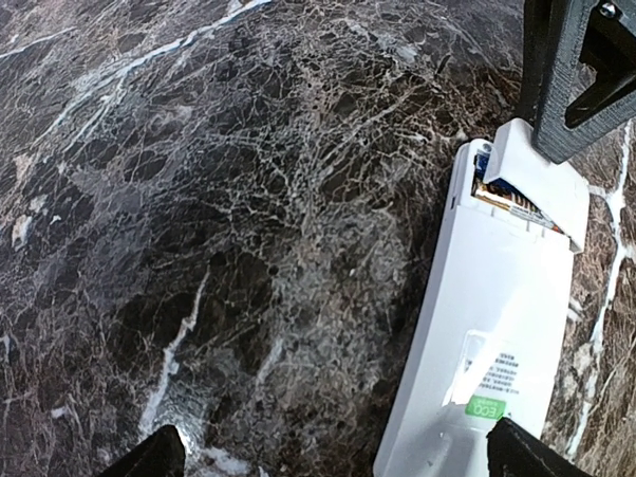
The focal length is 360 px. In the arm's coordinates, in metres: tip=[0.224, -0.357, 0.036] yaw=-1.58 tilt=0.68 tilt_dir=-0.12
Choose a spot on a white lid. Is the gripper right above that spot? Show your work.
White lid: pixel (555, 187)
Going straight down, the gripper lands at: (331, 429)
Offset right in the image ≈ 0.089 m
Offset up in the image ≈ 0.085 m
Image right, in the arm's axes = (cos(yaw), sin(yaw)) = (cos(-1.58), sin(-1.58)) = (-0.009, -1.000)
Image up, in the arm's axes = (-sin(yaw), cos(yaw)) = (1.000, -0.009)
Move = offset right * image right + offset up * image up = 0.089 * (-0.009, -1.000) + 0.085 * (1.000, -0.009) = (0.084, -0.090) m
Target = tip + move = (0.224, -0.357) + (0.084, -0.090) = (0.308, -0.447) m
Length of the move = sqrt(0.084^2 + (-0.090)^2) = 0.123 m
Lined up (within 0.02 m)? 0.123 >= 0.02, so no
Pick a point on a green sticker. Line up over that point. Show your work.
Green sticker: pixel (482, 407)
Going straight down, the gripper lands at: (331, 429)
Offset right in the image ≈ 0.048 m
Offset up in the image ≈ 0.006 m
Image right, in the arm's axes = (cos(yaw), sin(yaw)) = (cos(-1.58), sin(-1.58)) = (-0.009, -1.000)
Image up, in the arm's axes = (-sin(yaw), cos(yaw)) = (1.000, -0.009)
Move = offset right * image right + offset up * image up = 0.048 * (-0.009, -1.000) + 0.006 * (1.000, -0.009) = (0.006, -0.048) m
Target = tip + move = (0.224, -0.357) + (0.006, -0.048) = (0.230, -0.405) m
Length of the move = sqrt(0.006^2 + (-0.048)^2) = 0.048 m
Lined up before the move (within 0.02 m)? 0.048 >= 0.02, so no
